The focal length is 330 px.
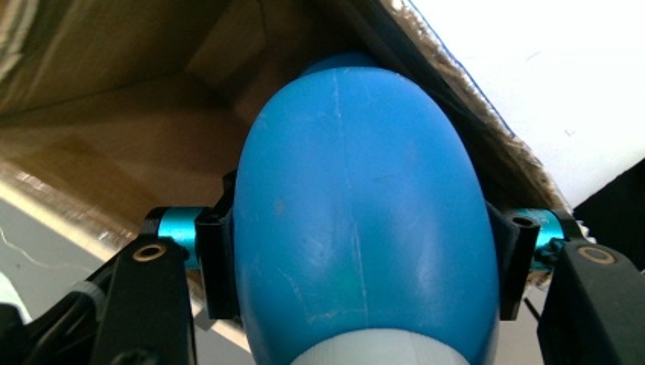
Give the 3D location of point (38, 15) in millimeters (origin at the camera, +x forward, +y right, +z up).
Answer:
(76, -66, 39)

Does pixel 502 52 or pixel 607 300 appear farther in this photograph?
pixel 502 52

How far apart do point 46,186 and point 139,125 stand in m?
0.056

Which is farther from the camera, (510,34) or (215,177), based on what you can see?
(510,34)

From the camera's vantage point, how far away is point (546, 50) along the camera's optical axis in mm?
229

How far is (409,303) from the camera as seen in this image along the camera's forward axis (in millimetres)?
62

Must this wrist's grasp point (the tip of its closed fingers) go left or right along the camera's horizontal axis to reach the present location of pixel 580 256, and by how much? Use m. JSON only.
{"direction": "right", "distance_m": 0.046}

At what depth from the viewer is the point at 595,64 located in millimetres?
233

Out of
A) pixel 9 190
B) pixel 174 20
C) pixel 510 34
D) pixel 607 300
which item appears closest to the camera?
pixel 607 300

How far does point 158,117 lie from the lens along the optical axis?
0.511 ft

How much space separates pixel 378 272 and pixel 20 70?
0.330 feet

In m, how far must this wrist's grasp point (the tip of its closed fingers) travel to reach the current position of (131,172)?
0.078

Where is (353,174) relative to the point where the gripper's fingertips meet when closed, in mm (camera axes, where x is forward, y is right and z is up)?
(-45, -3, 9)

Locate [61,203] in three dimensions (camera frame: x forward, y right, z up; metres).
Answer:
(0.090, -0.072, -0.006)

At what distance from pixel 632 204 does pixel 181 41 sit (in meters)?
0.391

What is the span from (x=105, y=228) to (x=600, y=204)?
1.232ft

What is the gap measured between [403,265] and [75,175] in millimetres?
97

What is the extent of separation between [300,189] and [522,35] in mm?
235

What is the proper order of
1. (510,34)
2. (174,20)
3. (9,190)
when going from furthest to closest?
(510,34) → (174,20) → (9,190)

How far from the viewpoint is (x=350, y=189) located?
68 millimetres

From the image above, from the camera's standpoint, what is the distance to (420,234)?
6.6cm

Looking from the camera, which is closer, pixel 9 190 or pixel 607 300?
pixel 607 300

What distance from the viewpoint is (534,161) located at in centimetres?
7.0

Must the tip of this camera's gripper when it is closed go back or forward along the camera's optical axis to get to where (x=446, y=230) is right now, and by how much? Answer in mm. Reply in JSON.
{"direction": "back", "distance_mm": 46}

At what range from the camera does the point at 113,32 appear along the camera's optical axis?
111 mm

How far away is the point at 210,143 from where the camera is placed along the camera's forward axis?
177mm

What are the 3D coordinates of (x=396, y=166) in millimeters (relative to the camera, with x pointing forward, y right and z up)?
(69, 15, 3)
